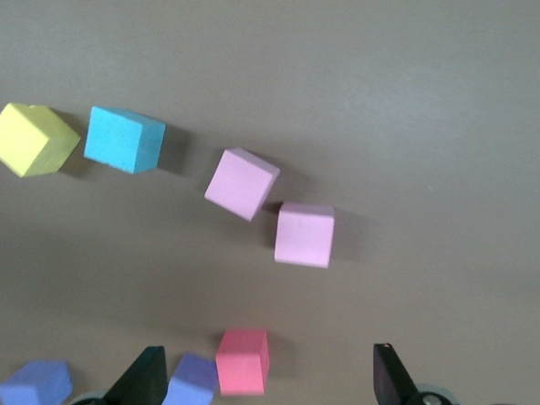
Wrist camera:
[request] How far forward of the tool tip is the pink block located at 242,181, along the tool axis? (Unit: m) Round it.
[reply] 0.24
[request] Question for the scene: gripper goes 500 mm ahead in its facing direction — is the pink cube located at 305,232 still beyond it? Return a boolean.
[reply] false
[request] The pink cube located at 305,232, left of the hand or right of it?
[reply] right
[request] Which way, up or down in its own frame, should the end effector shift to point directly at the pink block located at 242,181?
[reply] up
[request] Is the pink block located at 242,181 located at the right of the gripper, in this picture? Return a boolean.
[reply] false
